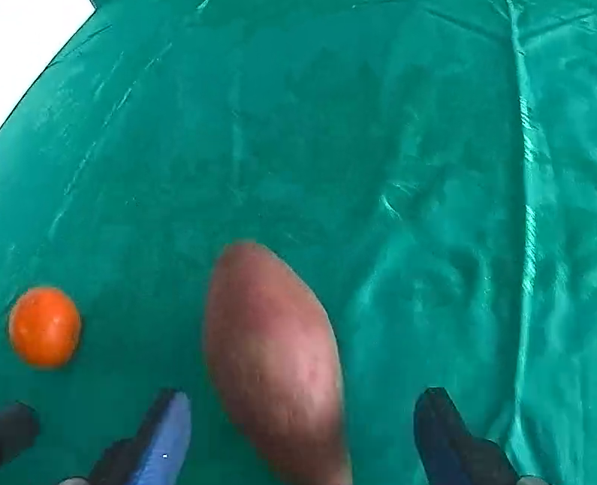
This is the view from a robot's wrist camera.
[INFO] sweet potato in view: yes
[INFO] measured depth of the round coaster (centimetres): not in frame
